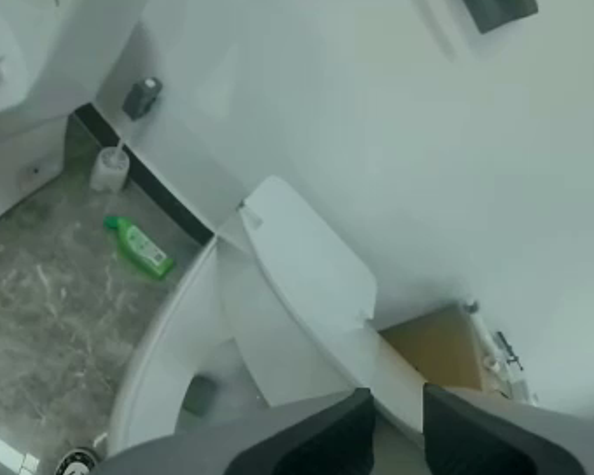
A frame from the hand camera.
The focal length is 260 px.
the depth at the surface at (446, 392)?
Somewhere near 8.4 cm.
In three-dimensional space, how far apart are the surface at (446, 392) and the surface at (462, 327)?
I'd say 81.5 cm.
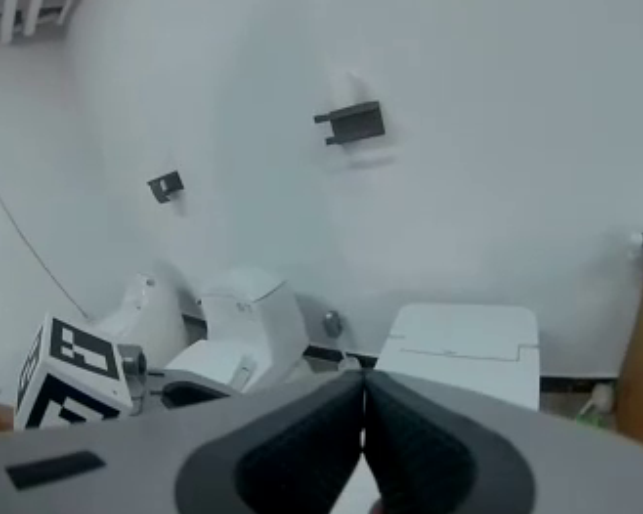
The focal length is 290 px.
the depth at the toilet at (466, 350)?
Somewhere near 66.5 cm.
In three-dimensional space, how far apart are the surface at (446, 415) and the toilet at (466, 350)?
I'd say 69.9 cm.
